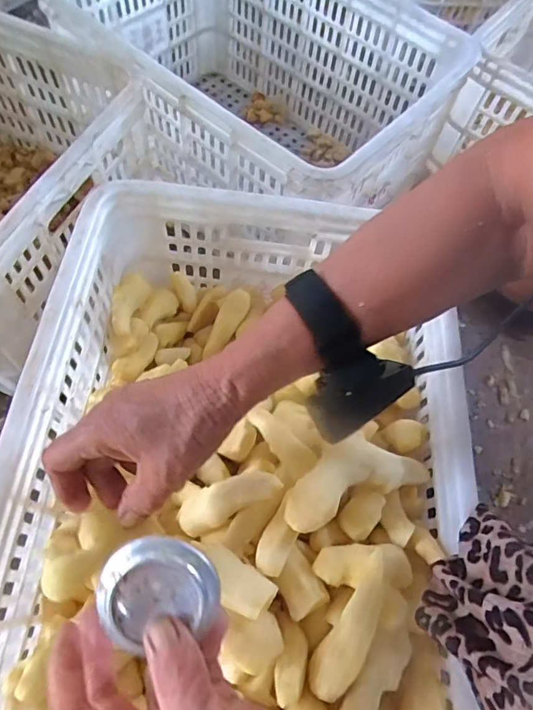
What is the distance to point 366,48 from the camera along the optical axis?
0.734 meters

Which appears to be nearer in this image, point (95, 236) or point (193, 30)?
point (95, 236)

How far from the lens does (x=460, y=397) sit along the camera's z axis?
0.400m

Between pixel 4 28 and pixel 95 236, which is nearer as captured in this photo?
pixel 95 236

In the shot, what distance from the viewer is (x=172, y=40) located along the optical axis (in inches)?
33.85

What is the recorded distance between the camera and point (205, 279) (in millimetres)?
605

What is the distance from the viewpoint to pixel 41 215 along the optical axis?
47.4cm

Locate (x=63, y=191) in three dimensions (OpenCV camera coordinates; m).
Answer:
(-0.209, -0.169, 0.493)

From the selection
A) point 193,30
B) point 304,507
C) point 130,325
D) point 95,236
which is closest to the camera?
point 304,507

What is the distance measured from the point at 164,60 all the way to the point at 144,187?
56.5 centimetres

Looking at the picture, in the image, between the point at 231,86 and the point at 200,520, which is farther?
the point at 231,86

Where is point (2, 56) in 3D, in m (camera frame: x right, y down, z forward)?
(-0.342, -0.386, 0.613)

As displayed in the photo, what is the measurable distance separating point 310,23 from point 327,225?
0.504 meters

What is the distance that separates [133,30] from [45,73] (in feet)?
0.829

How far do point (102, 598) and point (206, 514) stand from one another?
0.132m

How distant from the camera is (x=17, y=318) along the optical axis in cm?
51.0

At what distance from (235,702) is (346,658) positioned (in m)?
0.125

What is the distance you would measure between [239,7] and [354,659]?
3.194 ft

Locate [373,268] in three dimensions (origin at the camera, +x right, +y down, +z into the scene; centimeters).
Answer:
(6.5, -5.3, 29.0)

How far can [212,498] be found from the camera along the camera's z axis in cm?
38.8

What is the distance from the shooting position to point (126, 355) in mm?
534

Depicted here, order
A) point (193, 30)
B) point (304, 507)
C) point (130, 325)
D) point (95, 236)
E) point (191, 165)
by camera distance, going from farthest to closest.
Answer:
point (193, 30), point (191, 165), point (130, 325), point (95, 236), point (304, 507)

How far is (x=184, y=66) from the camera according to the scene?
92.2 centimetres
